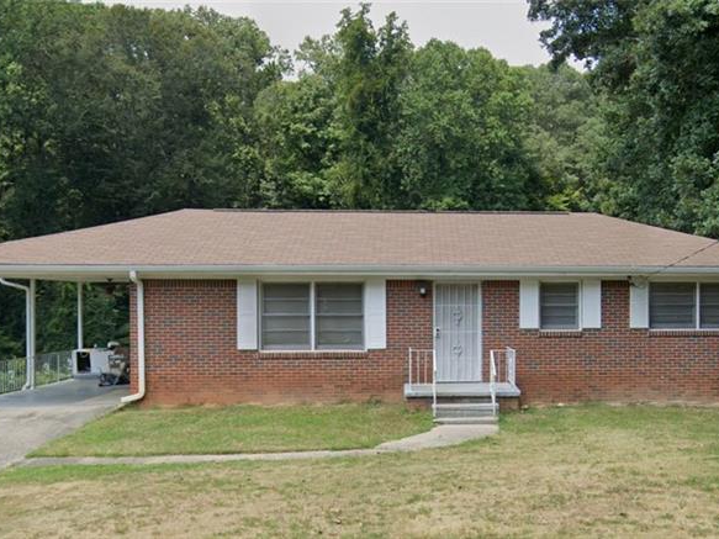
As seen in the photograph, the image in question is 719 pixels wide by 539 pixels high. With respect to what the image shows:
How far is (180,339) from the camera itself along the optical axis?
1247 cm

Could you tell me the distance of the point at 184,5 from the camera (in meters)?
37.2

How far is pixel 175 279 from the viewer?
12410 mm

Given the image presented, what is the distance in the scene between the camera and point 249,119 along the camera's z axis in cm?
3395

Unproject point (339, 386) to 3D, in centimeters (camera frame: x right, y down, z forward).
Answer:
(-31, 195, 1253)

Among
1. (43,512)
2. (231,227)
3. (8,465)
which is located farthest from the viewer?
(231,227)

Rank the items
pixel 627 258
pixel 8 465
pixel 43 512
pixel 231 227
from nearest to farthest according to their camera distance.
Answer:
pixel 43 512 → pixel 8 465 → pixel 627 258 → pixel 231 227

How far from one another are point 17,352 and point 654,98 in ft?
66.3

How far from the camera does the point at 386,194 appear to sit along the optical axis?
92.4 feet

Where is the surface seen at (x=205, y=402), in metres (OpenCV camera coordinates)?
(-2.49, 2.17, 12.46)

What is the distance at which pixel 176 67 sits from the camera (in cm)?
3099

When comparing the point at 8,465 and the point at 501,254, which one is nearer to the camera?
the point at 8,465

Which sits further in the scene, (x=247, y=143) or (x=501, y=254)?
(x=247, y=143)

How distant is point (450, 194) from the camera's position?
28961mm

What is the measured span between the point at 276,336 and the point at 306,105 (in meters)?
21.3

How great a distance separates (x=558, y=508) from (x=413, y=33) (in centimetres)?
2571

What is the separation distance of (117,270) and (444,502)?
7.34m

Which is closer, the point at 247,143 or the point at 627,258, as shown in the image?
the point at 627,258

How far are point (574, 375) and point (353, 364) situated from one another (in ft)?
12.4

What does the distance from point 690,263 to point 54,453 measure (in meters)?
9.93

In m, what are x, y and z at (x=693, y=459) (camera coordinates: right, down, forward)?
(3.76, 2.14, 8.16)

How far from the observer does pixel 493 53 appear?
33765mm

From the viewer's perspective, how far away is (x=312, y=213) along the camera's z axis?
16.4 m
